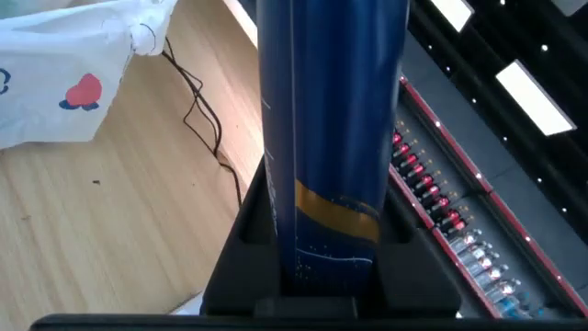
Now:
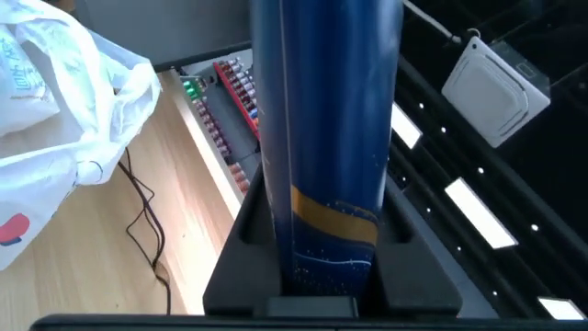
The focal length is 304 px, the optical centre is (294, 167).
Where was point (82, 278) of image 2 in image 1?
[156, 157]
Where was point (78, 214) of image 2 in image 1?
[137, 101]
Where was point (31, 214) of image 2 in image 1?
[101, 77]
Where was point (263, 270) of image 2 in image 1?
on the gripper
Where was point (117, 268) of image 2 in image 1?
[184, 152]
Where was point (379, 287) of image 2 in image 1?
on the gripper
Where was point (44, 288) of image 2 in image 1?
[128, 162]
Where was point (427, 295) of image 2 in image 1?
on the gripper
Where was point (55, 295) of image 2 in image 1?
[139, 169]
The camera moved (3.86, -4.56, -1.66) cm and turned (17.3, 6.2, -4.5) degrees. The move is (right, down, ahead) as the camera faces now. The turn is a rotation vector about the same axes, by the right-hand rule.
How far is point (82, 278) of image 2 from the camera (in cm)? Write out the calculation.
In image 1: (156, 157)
Lens distortion: small
Without the rotation = (156, 157) rotated by (-17.3, -6.2, 4.5) degrees = (106, 240)
Disparity in y = 240 - 278 = -38 px
Pixels from centre = 240 - 167 = 73 px
Depth = (focal length · move down - pixels from centre · move ahead) / disparity = (304 · (-4.56) - 73 · (-1.66)) / (-38) = (-1386.24 - (-121.18)) / (-38) = -1265.06 / (-38) = 33.3 cm
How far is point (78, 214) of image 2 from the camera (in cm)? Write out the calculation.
In image 1: (137, 101)
Lens distortion: small
Without the rotation = (137, 101) rotated by (-17.3, -6.2, 4.5) degrees = (100, 179)
Disparity in y = 179 - 214 = -35 px
Pixels from centre = 179 - 167 = 12 px
Depth = (focal length · move down - pixels from centre · move ahead) / disparity = (304 · (-4.56) - 12 · (-1.66)) / (-35) = (-1386.24 - (-19.92)) / (-35) = -1366.32 / (-35) = 39.0 cm
